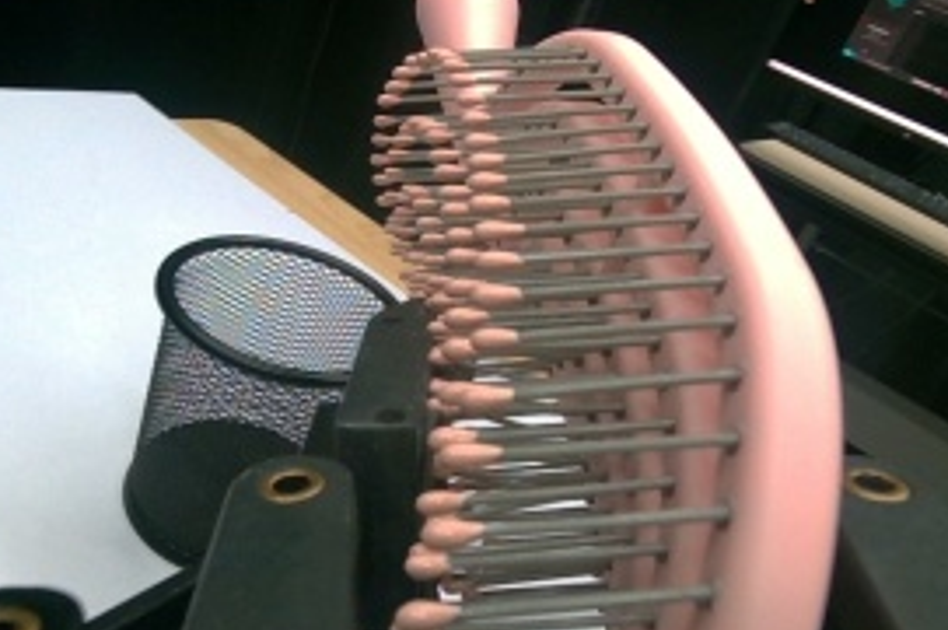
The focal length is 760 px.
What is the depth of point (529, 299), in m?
0.083
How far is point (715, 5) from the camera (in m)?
1.607
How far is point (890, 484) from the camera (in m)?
0.074
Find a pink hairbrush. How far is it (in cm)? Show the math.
Location: (648, 313)
Endpoints: (439, 344), (830, 344)
Size in the image = 830 − 439 = 391 px
Actual size ≈ 4.0 cm
Distance from the camera = focal length × actual size ÷ size in the image = 760 × 4.0 ÷ 391 = 7.8 cm
